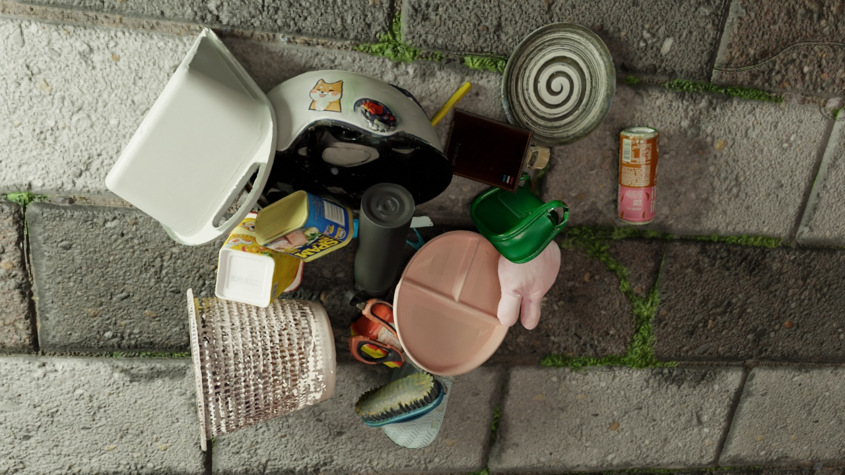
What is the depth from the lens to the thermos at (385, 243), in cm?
84.6
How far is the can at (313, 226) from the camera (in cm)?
78.9
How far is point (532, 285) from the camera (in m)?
0.95
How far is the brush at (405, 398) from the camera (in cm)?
93.7
